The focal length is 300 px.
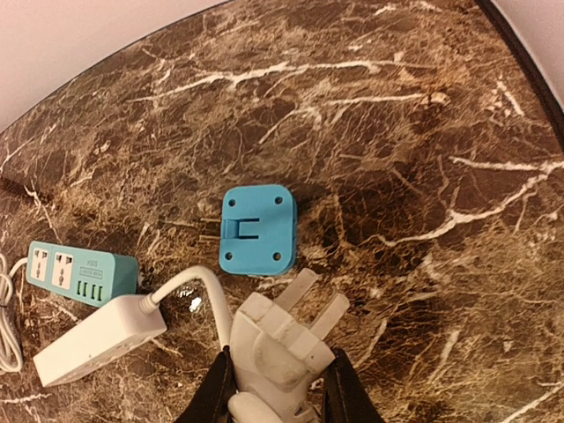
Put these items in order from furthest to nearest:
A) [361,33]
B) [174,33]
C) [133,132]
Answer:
1. [174,33]
2. [133,132]
3. [361,33]

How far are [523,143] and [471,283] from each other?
0.412 ft

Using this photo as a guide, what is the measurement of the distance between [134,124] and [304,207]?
0.214 m

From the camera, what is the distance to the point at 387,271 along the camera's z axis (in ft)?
0.644

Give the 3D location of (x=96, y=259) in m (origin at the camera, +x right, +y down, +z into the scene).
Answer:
(-0.154, 0.041, 0.230)

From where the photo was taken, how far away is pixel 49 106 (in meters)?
0.385

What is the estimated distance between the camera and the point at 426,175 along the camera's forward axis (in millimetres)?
204

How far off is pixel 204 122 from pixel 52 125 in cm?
29.3

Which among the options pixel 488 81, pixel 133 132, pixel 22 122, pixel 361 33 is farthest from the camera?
pixel 22 122

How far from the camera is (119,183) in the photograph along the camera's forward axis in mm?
285

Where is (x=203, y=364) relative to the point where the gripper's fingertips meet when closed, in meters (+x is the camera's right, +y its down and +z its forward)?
(-0.056, 0.068, 0.121)

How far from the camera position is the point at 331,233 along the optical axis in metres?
0.214

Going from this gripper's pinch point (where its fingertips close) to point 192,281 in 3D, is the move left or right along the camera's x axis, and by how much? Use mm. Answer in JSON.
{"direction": "left", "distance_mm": 66}

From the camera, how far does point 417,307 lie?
18.4 cm

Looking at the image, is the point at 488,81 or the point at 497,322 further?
the point at 488,81

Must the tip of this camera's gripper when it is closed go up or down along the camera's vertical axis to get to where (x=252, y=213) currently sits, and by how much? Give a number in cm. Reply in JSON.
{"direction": "up", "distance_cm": 5.1}

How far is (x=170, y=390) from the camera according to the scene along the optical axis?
215 mm

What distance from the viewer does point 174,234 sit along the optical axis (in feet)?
0.820

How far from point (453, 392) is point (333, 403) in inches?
6.21

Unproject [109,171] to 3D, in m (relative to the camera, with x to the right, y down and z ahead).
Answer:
(-0.179, -0.044, 0.294)

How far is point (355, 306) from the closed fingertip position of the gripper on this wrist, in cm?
11.8

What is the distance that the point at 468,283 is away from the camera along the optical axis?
0.581 feet

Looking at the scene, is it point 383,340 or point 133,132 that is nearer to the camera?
point 383,340

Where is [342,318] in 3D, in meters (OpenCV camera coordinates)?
(0.047, 0.074, 0.197)

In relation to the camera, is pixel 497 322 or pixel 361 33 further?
pixel 361 33

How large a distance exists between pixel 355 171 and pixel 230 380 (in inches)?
7.02
